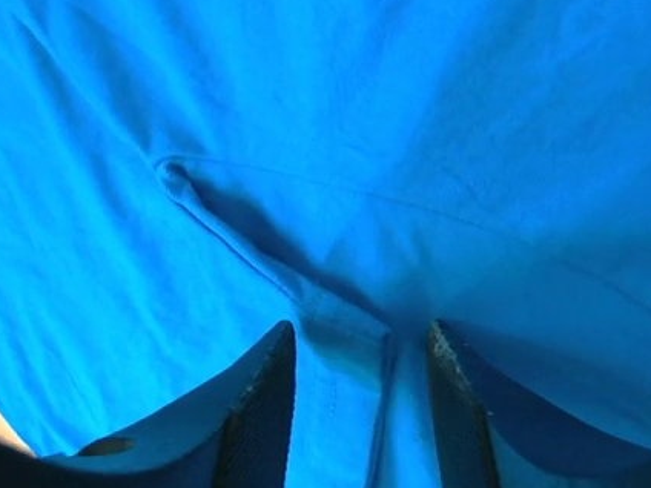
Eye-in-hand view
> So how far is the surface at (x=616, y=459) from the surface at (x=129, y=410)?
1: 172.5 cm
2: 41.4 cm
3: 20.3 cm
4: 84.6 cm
3
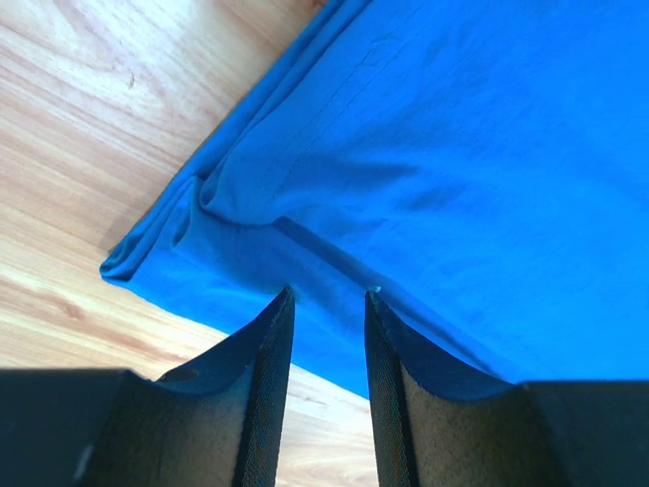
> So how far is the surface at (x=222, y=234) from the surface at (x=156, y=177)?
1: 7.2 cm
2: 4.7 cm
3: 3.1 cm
3
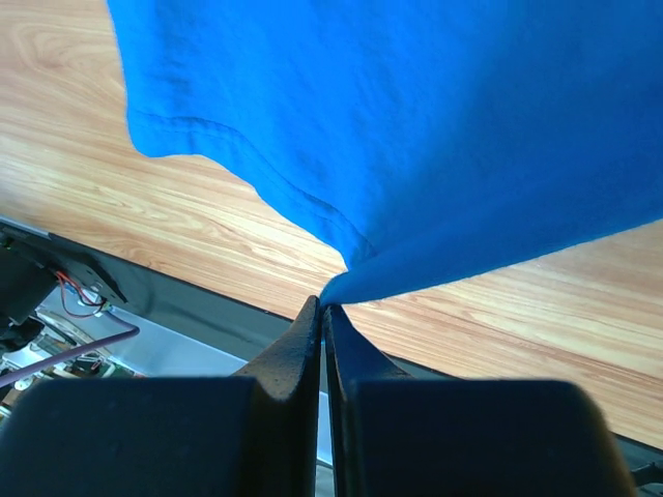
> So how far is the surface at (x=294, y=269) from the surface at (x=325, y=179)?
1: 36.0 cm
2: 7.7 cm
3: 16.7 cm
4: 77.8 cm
2
